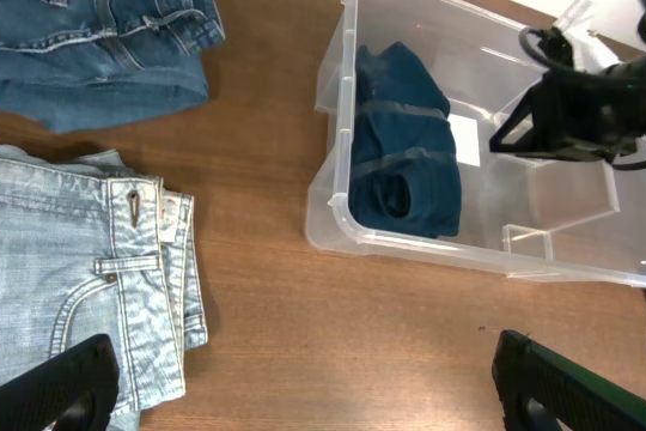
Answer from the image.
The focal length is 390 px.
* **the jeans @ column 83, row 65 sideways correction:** left: 19.7cm
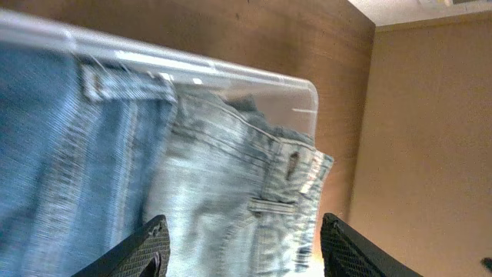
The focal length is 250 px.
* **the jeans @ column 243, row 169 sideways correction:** left: 0.3cm
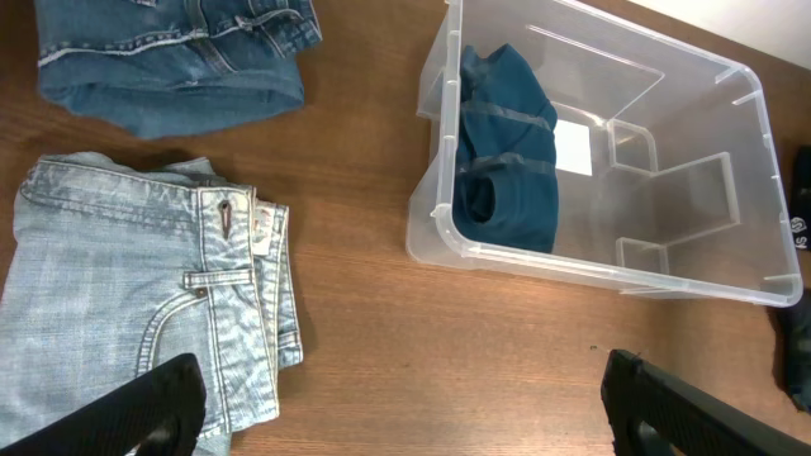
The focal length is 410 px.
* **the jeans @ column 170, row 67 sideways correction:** left: 19.5cm
